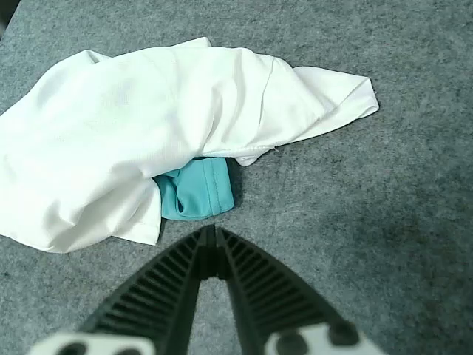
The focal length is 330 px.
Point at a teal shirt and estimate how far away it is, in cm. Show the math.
Location: (196, 188)
Opposite edges: (188, 162), (200, 219)
Apparent size = sqrt((200 - 188)**2 + (219 - 162)**2) = 58 px
Actual size ~ 4.5 cm
Depth = focal length * actual size / apparent size = 330 * 4.5 / 58 = 25.6 cm
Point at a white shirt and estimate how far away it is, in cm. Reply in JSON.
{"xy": [148, 112], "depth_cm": 25.0}
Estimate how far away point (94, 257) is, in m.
0.28
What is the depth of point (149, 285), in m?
0.10
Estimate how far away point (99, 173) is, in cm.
22.5
